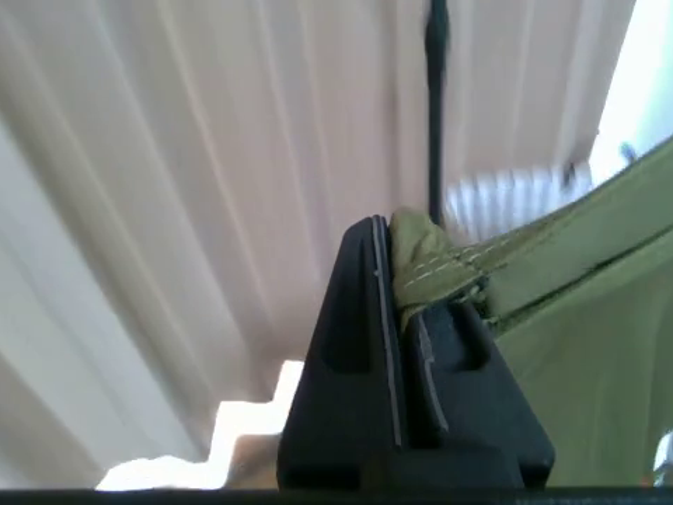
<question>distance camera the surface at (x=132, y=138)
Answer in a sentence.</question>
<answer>I'd estimate 0.612 meters.</answer>
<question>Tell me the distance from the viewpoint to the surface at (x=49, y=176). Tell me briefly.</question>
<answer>Looks like 0.593 meters.</answer>
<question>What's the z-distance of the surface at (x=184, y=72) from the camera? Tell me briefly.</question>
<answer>Somewhere near 0.648 meters.</answer>
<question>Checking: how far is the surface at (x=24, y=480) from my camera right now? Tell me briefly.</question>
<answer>About 0.804 meters.</answer>
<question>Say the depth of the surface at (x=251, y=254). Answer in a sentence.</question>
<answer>It's 0.868 meters away.</answer>
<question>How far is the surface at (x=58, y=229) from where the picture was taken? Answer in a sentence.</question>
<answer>The surface at (x=58, y=229) sits about 0.555 meters away.</answer>
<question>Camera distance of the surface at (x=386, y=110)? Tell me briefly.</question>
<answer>About 0.826 meters from the camera.</answer>
